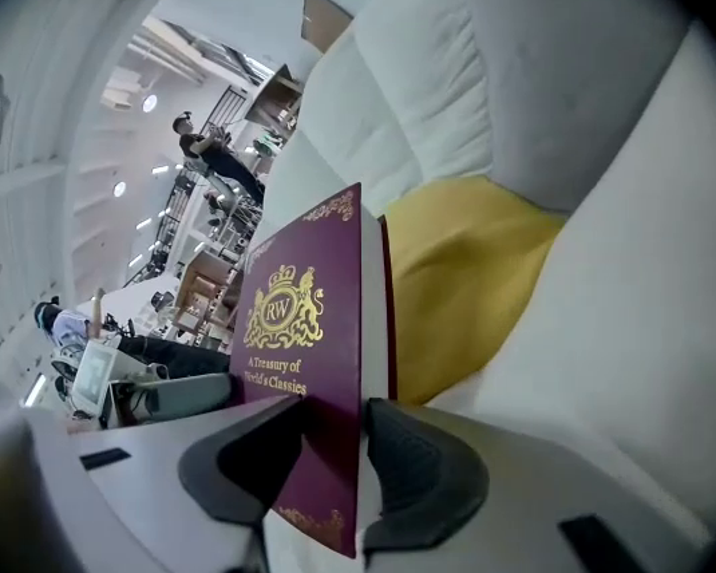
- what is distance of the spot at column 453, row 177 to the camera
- Around 25.5 centimetres.
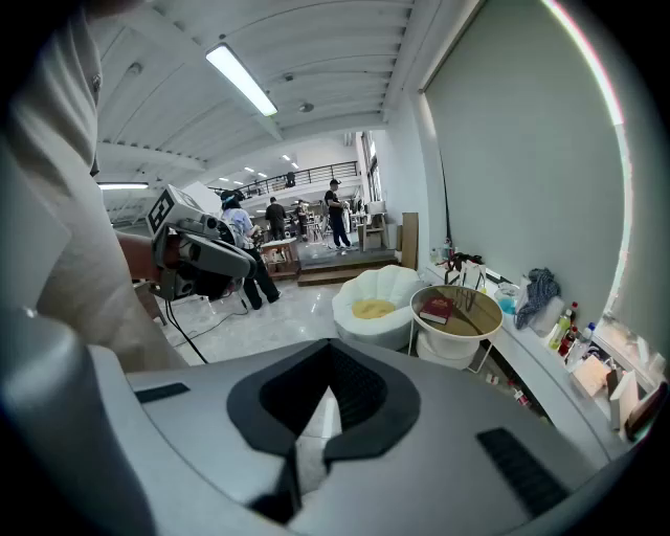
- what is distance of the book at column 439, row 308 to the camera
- Around 82.0 centimetres.
